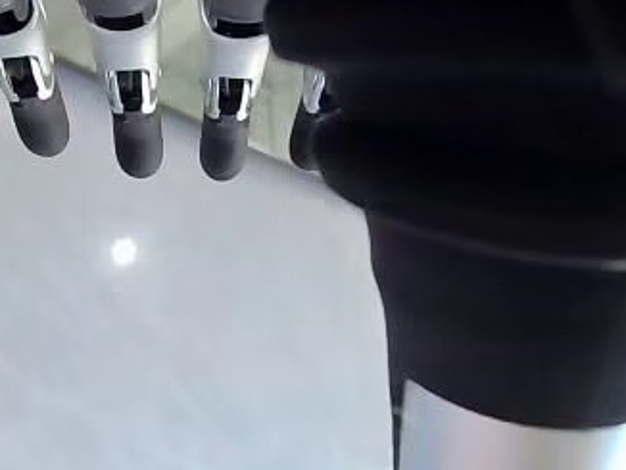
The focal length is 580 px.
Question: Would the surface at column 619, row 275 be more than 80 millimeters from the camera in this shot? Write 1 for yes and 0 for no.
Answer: 0

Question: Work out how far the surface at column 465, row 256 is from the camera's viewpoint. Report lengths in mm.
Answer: 66 millimeters

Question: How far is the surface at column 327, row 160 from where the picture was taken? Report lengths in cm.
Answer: 6.8 centimeters

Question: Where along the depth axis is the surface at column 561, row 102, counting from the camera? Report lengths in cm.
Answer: 5.7 centimeters

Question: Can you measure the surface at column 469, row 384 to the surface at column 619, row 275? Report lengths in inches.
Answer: 0.9 inches

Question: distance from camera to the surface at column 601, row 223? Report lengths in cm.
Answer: 5.8 centimeters

